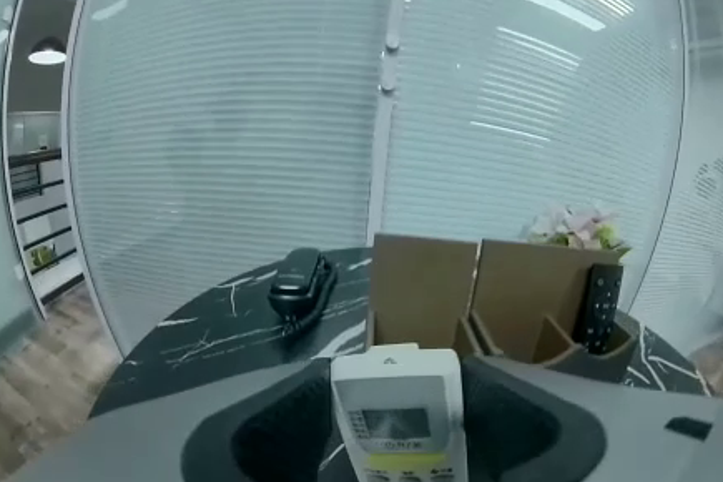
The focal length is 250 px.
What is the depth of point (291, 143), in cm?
55.8
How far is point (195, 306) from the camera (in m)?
0.306
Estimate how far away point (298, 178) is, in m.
0.588
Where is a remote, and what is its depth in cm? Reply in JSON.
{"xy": [401, 437], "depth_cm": 7.2}
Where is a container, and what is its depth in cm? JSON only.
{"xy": [429, 293], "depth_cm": 19.4}
